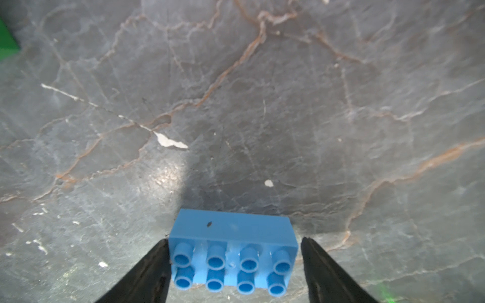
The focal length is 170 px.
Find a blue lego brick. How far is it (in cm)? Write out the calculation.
Pixel: (228, 248)
Opposite edges: (169, 248), (294, 258)
Apparent span = √((294 − 169)² + (258 − 248)²) = 125 px
Physical span ≈ 6.2 cm
Distance from the camera = focal length × physical span / apparent span = 170 × 6.2 / 125 = 8.4 cm
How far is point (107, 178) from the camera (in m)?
0.092
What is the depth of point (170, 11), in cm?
6.5
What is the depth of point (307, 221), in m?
0.101
